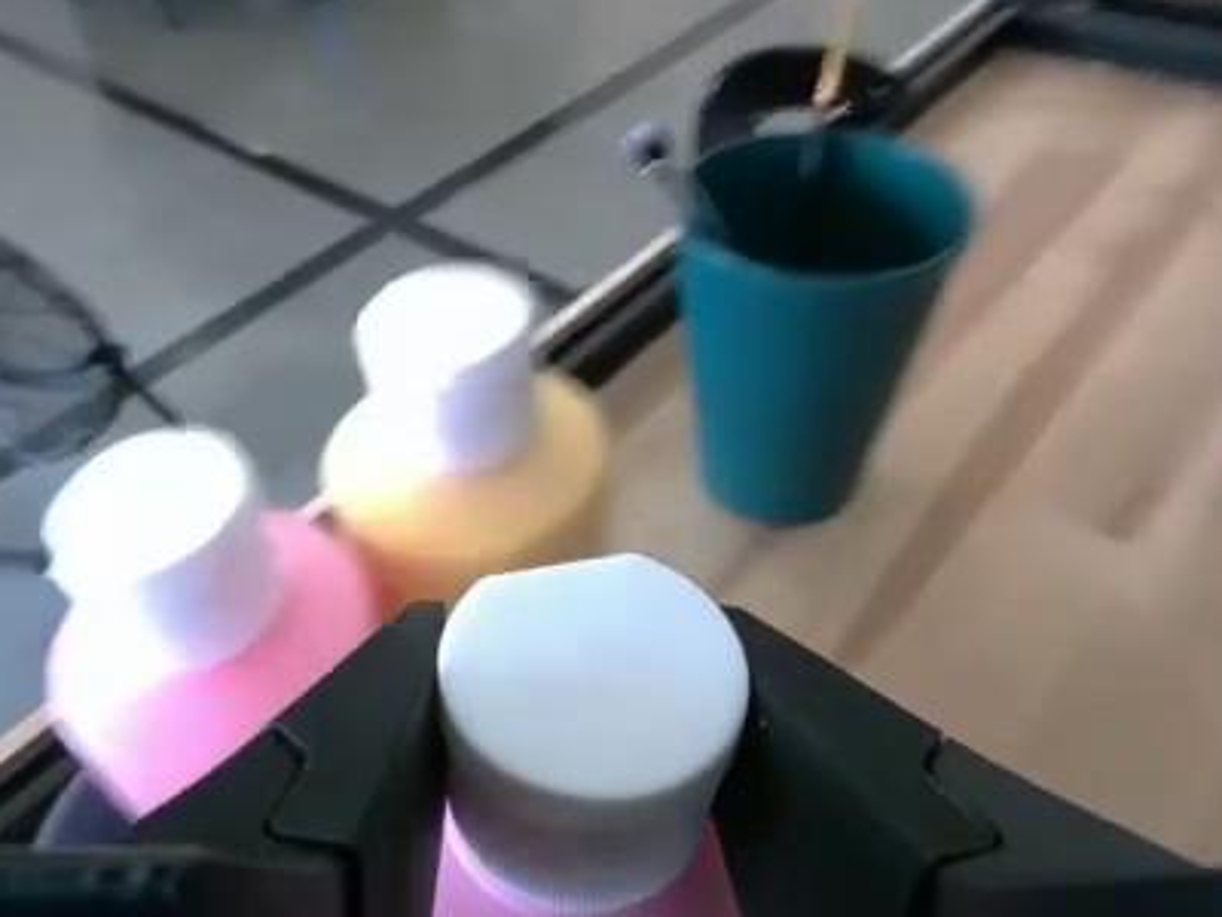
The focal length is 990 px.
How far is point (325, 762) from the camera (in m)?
0.07
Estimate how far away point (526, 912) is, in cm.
9.1
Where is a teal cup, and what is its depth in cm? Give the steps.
Position in the image: (829, 233)
Edges: (703, 485), (864, 132)
Apparent span = sqrt((864 - 703)**2 + (485 - 132)**2) = 388 px
Real span ~ 12.0 cm
Depth = focal length * real span / apparent span = 990 * 12.0 / 388 = 30.6 cm
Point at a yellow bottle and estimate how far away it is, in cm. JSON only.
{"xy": [468, 444], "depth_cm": 14.9}
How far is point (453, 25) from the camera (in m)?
2.96
